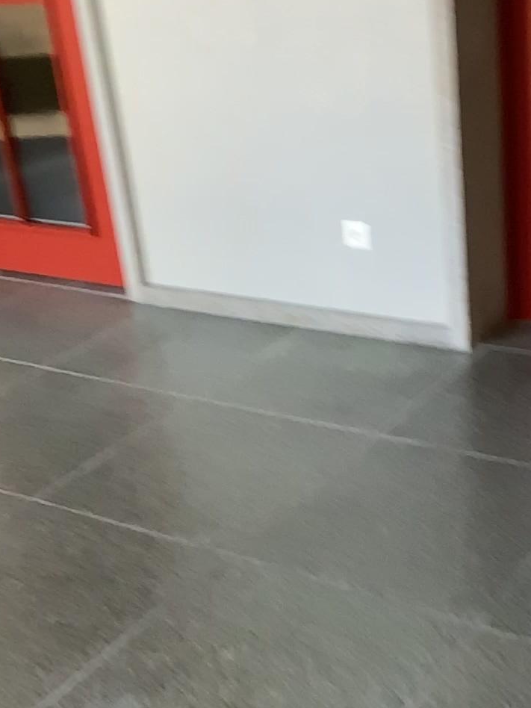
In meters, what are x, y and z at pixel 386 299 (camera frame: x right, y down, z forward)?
(0.41, -0.18, 4.00)

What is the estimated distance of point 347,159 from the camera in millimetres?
3883

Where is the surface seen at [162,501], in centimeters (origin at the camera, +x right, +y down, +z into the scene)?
(-27, 39, 315)

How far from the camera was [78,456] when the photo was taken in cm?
346

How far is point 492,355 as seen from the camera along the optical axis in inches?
148

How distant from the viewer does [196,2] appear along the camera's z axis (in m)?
4.01

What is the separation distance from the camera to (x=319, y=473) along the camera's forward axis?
3189 millimetres

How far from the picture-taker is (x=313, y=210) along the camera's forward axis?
13.3 ft

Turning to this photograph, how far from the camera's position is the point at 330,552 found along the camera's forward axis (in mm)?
2827

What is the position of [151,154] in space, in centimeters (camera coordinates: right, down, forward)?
(-41, -72, 438)

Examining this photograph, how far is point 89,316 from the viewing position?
456cm

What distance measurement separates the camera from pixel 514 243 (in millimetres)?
3882
